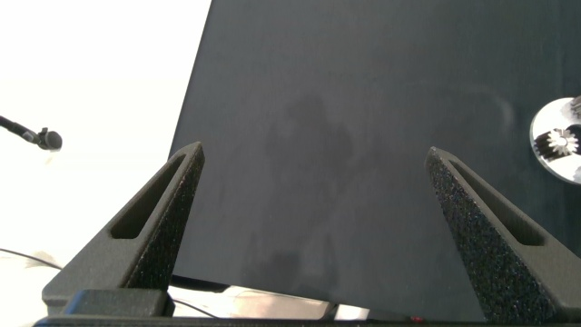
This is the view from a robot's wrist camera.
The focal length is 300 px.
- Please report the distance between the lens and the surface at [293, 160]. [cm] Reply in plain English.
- The camera is separated from the surface at [293, 160] by 44.8cm.
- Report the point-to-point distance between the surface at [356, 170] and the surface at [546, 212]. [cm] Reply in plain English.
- A string stretched from the surface at [356, 170] to the surface at [546, 212] would measure 27.5cm.
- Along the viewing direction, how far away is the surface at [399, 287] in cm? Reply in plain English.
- The camera is separated from the surface at [399, 287] by 40.2cm.
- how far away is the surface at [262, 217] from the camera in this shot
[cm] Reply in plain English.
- The surface at [262, 217] appears at a camera distance of 42.9cm.
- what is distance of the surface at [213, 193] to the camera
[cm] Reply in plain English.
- The surface at [213, 193] appears at a camera distance of 43.9cm.
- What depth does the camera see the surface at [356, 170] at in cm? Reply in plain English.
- Seen from the camera, the surface at [356, 170] lies at a depth of 44.2cm.
